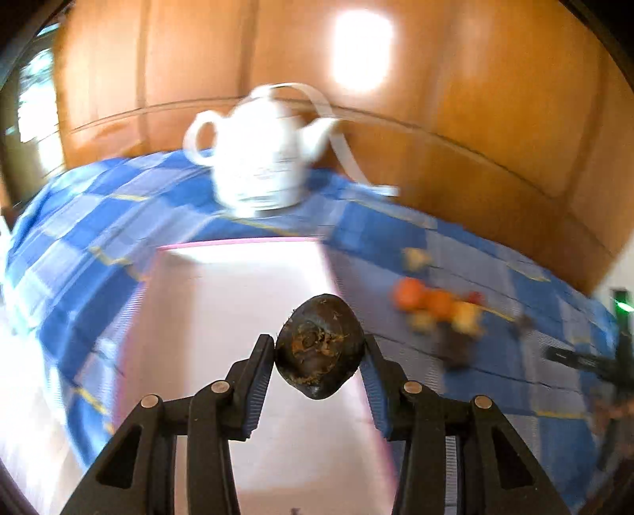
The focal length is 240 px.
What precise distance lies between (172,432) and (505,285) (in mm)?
474

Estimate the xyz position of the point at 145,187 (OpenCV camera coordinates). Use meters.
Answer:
(-0.369, -0.192, 0.409)

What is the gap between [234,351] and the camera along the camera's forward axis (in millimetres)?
200

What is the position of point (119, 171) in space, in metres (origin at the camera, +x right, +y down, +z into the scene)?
(-0.546, -0.293, 0.467)

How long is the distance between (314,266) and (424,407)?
0.687ft

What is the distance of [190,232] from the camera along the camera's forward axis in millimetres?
310

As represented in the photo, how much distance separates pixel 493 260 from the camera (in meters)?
0.38

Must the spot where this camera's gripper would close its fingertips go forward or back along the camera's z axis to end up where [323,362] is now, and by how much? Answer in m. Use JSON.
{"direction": "back", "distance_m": 0.037}

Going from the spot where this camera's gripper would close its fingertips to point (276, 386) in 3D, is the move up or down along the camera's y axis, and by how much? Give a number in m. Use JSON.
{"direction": "down", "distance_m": 0.055}

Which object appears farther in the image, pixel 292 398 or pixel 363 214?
pixel 363 214

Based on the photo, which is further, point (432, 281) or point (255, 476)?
point (432, 281)

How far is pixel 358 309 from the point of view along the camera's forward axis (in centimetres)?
25.6

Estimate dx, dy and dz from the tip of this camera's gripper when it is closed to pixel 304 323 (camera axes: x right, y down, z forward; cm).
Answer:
(-0.4, -1.3, -2.1)

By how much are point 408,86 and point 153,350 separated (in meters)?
0.54

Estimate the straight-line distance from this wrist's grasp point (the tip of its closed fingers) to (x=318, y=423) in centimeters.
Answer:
8.8

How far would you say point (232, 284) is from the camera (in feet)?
0.83

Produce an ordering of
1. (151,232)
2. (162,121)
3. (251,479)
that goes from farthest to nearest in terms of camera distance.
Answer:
(162,121), (151,232), (251,479)

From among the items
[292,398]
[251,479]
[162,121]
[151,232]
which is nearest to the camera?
[251,479]

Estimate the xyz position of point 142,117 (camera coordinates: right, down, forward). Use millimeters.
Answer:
(-527, -485, 479)

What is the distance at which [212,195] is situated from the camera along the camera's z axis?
38.8cm

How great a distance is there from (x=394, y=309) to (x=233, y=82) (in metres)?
0.55

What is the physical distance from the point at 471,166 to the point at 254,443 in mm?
544

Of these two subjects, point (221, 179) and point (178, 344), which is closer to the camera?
point (178, 344)

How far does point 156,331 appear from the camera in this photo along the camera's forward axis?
0.20 meters

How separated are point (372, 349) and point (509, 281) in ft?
1.36

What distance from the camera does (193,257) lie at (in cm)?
26.3

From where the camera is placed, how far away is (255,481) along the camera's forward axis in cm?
12.5
